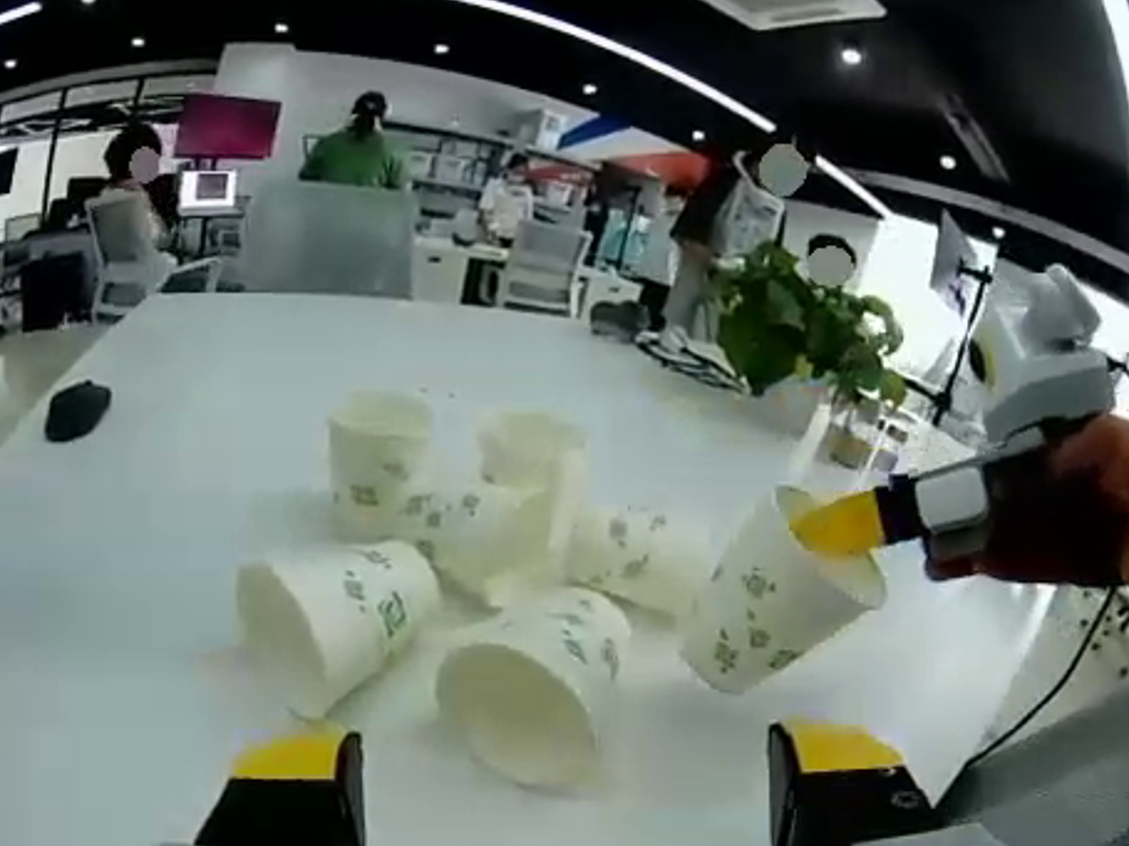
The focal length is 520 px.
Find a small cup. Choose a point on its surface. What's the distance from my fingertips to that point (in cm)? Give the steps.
Where the fingertips would meet: at (554, 689), depth ≈ 12.4 cm
Small cup: at (482, 534), depth ≈ 28.1 cm
Ahead = object depth − fingertip depth = 28.1 − 12.4 = 15.7 cm
Right of the fingertips ≈ -4.2 cm
Down from the fingertips ≈ -2.5 cm
Total distance = √(ahead² + right² + down²) = √(15.7² + (-4.2)² + (-2.5)²) = 16.4 cm
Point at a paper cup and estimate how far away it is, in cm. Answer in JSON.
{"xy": [775, 601], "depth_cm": 21.2}
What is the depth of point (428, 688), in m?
0.247
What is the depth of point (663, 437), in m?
0.648
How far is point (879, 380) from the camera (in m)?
0.715
